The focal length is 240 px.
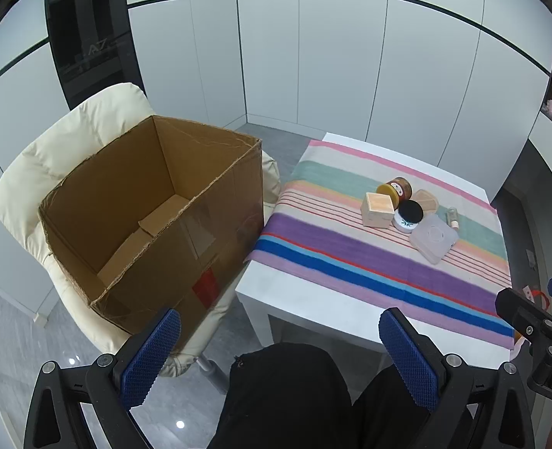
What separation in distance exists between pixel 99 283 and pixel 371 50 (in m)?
1.418

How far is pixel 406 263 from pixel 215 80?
143.2 cm

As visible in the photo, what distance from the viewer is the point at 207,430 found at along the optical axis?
511mm

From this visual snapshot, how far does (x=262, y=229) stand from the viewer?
46.2 centimetres

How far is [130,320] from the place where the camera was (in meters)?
0.200

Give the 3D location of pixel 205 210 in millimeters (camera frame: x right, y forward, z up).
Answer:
(-80, 259, 17)

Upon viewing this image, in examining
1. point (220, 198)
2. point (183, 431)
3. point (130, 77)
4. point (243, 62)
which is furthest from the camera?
point (243, 62)

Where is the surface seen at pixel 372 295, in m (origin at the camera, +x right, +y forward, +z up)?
(0.153, 0.341, -0.110)

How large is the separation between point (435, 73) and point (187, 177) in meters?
1.217

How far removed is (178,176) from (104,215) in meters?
0.191

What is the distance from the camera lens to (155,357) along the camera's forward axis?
73mm

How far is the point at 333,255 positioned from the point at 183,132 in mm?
348

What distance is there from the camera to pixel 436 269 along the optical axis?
1.190ft

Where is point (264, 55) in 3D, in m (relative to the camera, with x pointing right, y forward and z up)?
(-0.077, 1.228, 1.081)

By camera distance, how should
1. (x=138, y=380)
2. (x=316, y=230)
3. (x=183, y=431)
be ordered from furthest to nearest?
(x=183, y=431), (x=316, y=230), (x=138, y=380)

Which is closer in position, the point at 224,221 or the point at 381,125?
the point at 224,221

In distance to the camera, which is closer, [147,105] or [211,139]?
[211,139]

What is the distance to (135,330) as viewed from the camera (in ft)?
0.697

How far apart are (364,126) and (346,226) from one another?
1.088 meters

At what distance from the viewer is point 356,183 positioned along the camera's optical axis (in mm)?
513

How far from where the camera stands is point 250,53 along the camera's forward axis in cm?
125.4

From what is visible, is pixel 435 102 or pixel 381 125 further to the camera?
pixel 381 125

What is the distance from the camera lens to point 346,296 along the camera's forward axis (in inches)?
13.47
